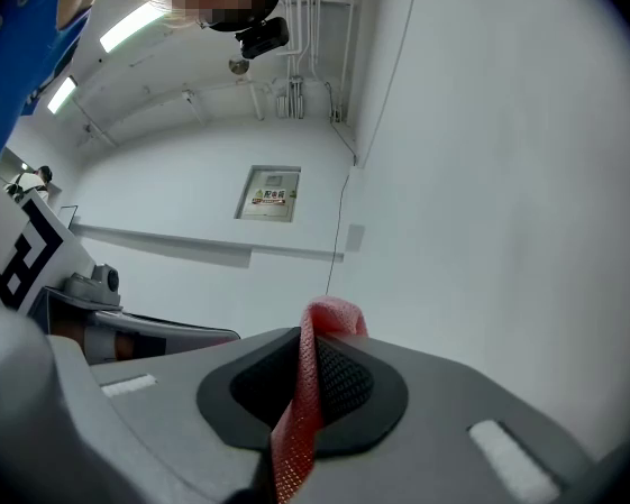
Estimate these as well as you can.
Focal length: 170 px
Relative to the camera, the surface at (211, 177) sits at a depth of 1.344 meters.
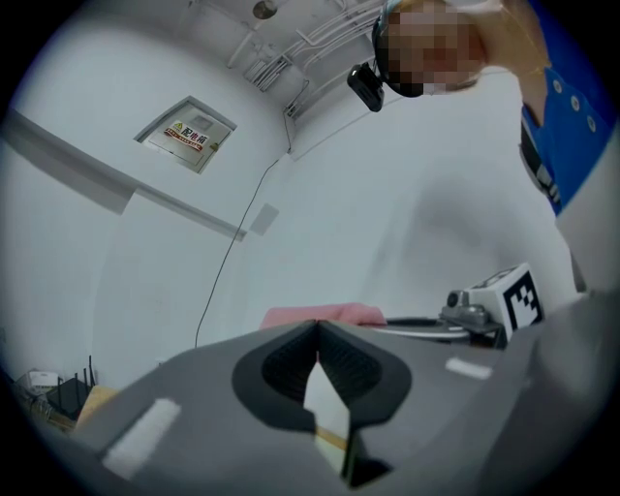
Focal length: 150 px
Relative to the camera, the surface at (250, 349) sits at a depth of 0.056 meters.
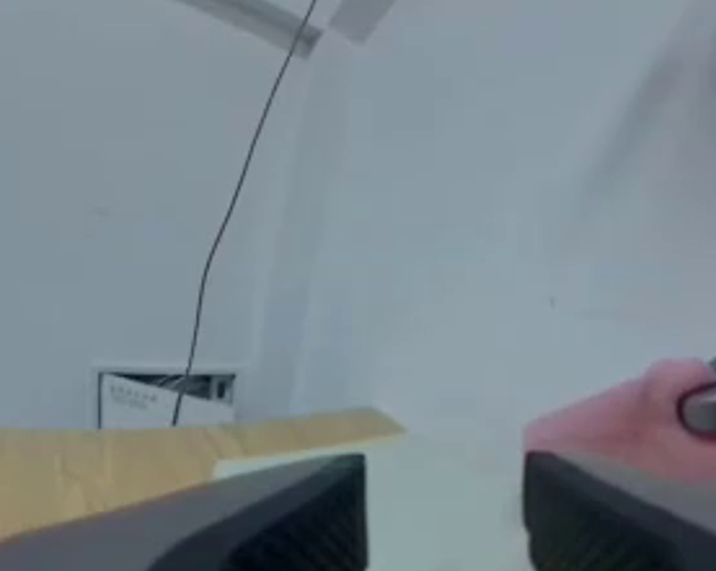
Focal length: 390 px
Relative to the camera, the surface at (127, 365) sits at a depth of 0.763 meters.
